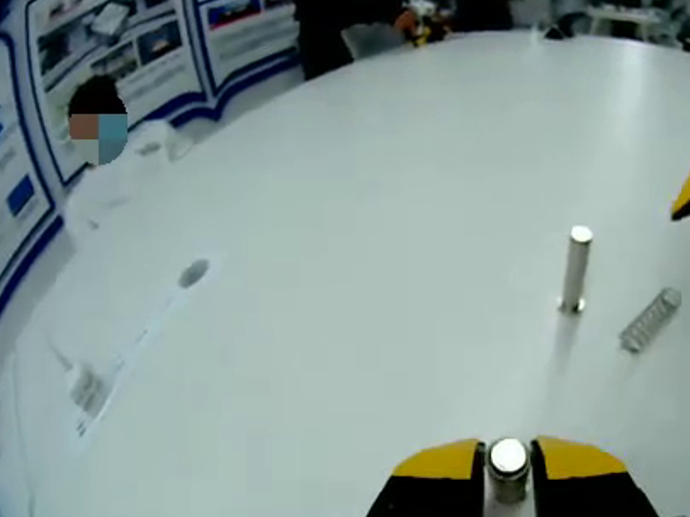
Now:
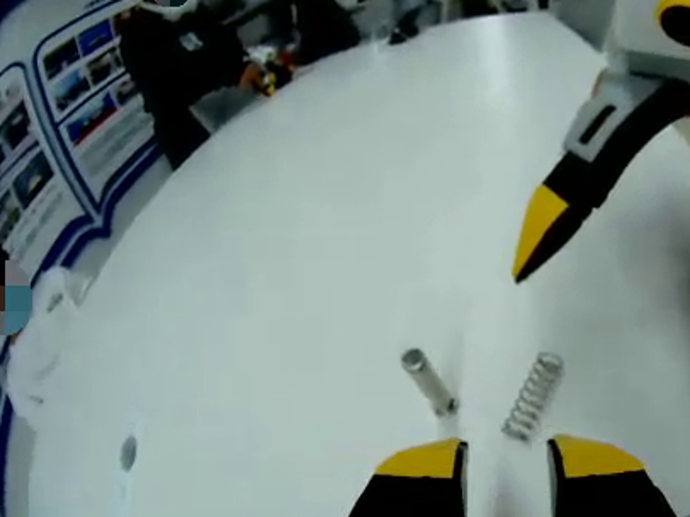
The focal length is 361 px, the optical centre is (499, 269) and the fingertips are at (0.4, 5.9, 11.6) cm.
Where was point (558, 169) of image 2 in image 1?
out of view
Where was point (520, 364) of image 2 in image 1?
[642, 297]
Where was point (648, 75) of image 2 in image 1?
out of view
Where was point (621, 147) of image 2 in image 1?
out of view
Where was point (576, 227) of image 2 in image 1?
out of view
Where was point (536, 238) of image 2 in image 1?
out of view
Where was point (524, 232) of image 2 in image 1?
[689, 181]
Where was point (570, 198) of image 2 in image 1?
out of view
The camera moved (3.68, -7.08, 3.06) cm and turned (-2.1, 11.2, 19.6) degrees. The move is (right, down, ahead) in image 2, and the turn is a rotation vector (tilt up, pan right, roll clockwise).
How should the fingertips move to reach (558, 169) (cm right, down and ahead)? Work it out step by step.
Same point in image 1: out of view, so can't triangulate
Depth ≈ 16.5 cm
Right of the camera ≈ 2.8 cm
Down from the camera ≈ -4.8 cm
From the fingertips = (right, down, depth) - fingertips = (2.8, -4.8, 16.5) - (0.4, 5.9, 11.6) = (2.4, -10.7, 4.9) cm
Between the fingers? no
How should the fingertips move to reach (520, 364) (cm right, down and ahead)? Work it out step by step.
Same point in image 1: (642, 297)
Lens distortion: small
Corrected for the turn = (642, 297) rotated by (2.1, -11.2, -19.6) degrees = (565, 247)
Parallax in y = 247 - 364 = -117 px
Pixels from centre = 247 - 269 = -22 px
Depth = (focal length · move down - pixels from centre · move ahead) / parallax = (361 · (-7.08) - (-22) · 3.06) / (-117) = (-2555.88 - (-67.32)) / (-117) = -2488.56 / (-117) = 21.3 cm
Right of the camera = (x - centre x) · depth / focal length = (520 - 499) · 21.3 / 361 = 1.2 cm
Down from the camera = (y - centre y) · depth / focal length = (364 - 269) · 21.3 / 361 = 5.6 cm
From the fingertips = (right, down, depth) - fingertips = (1.2, 5.6, 21.3) - (0.4, 5.9, 11.6) = (0.8, -0.3, 9.7) cm
Between the fingers? no
